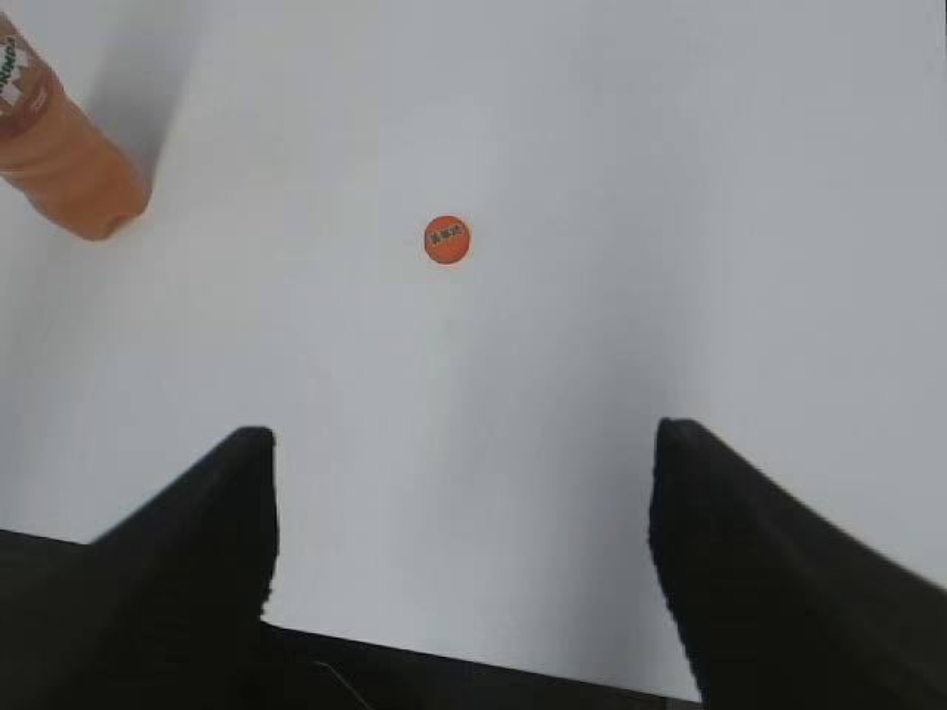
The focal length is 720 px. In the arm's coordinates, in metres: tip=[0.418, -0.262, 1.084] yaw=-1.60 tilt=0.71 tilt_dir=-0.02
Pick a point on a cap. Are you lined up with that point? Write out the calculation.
Cap: pixel (446, 238)
Going straight down, the gripper lands at: (464, 519)
Offset right in the image ≈ -0.011 m
Offset up in the image ≈ 0.171 m
Image right, in the arm's axes = (cos(yaw), sin(yaw)) = (cos(-1.60), sin(-1.60)) = (-0.029, -1.000)
Image up, in the arm's axes = (-sin(yaw), cos(yaw)) = (1.000, -0.029)
Move = offset right × image right + offset up × image up = -0.011 × (-0.029, -1.000) + 0.171 × (1.000, -0.029) = (0.171, 0.006) m
Target = tip + move = (0.418, -0.262) + (0.171, 0.006) = (0.589, -0.256) m
Length of the move = √(0.171² + 0.006²) = 0.171 m
Lined up (within 0.02 m)? 0.171 ≥ 0.02, so no
